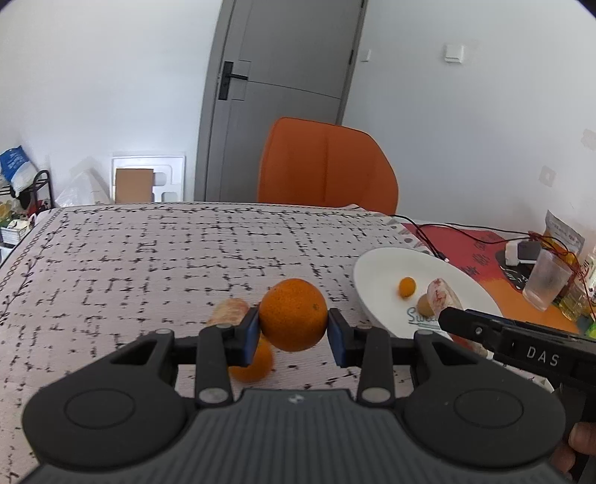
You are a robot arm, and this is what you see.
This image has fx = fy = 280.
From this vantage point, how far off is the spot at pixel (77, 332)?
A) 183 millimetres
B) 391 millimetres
A
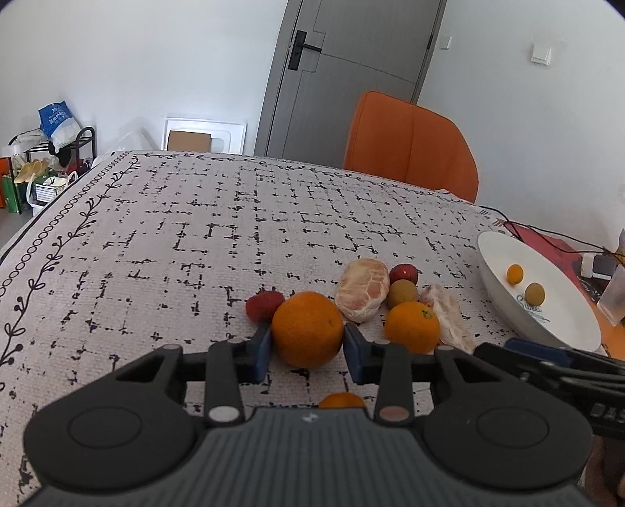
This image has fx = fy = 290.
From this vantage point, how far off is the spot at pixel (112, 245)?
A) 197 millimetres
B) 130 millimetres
A
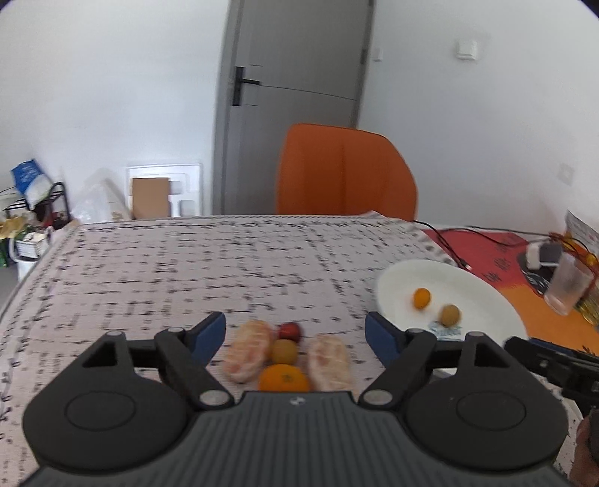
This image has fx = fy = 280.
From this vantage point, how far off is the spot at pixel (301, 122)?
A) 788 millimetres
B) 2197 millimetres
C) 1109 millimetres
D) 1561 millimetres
D
